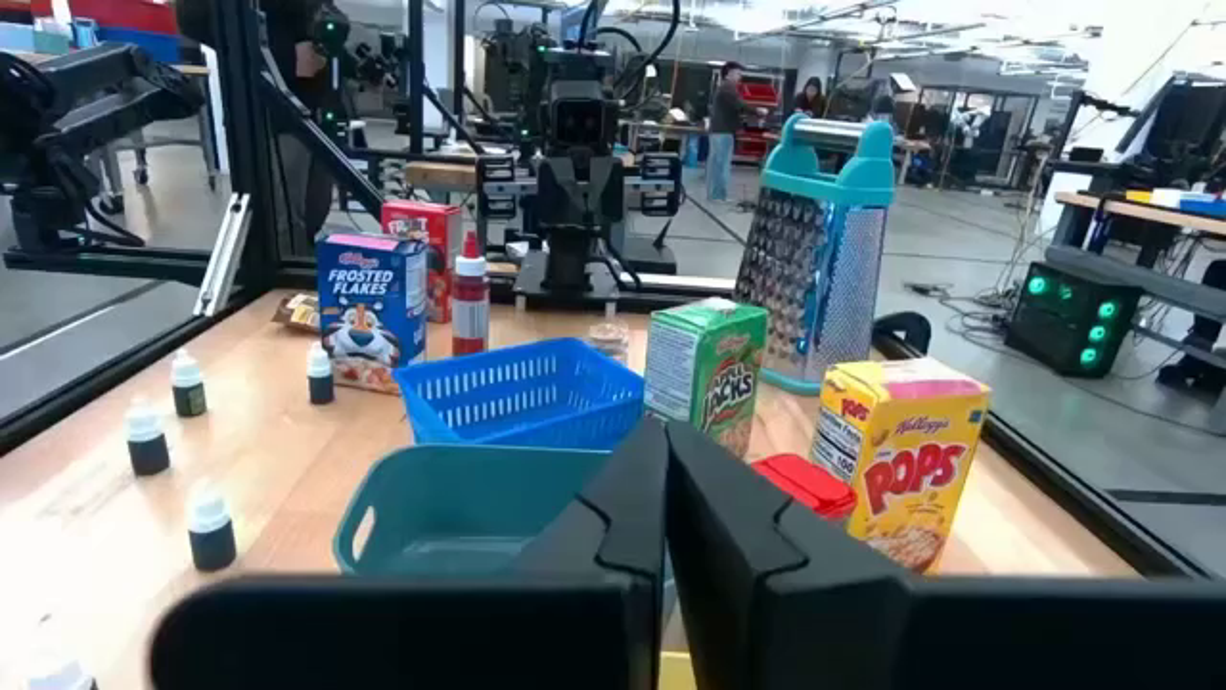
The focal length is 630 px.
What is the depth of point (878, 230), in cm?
55.9
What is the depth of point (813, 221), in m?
0.561
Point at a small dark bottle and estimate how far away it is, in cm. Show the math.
Location: (184, 370)
Edge pixels: (183, 349), (191, 414)
Span in the image = sqrt((191 - 183)**2 + (414 - 349)**2) = 65 px
True span ~ 4.8 cm
Depth = focal length * true span / span in the image = 630 * 4.8 / 65 = 46.5 cm
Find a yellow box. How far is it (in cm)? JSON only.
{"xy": [905, 409], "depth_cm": 30.2}
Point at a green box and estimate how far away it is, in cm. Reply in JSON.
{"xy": [709, 334], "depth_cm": 36.6}
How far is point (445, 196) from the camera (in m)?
1.985
